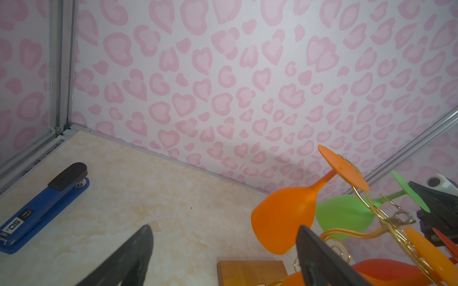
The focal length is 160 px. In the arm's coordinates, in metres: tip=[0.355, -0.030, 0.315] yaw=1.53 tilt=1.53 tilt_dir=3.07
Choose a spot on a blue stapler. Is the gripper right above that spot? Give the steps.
Blue stapler: at (44, 207)
Going straight down, the gripper lands: below the image
Error right in the image ≈ -0.201 m
Error up in the image ≈ 0.129 m
Image right, in the arm's axes = (cos(yaw), sin(yaw)) = (cos(1.53), sin(1.53)) = (0.041, 0.999)
Image up, in the arm's axes = (-sin(yaw), cos(yaw)) = (-0.999, 0.041)
Move = error right × image right + error up × image up = -0.201 × (0.041, 0.999) + 0.129 × (-0.999, 0.041) = (-0.137, -0.196) m
Target = tip + move = (0.355, -0.030) + (-0.137, -0.196) = (0.218, -0.226) m
Distance to move = √((-0.137)² + (-0.196)²) = 0.239 m
Lined up (within 0.02 m)? 0.239 ≥ 0.02, so no
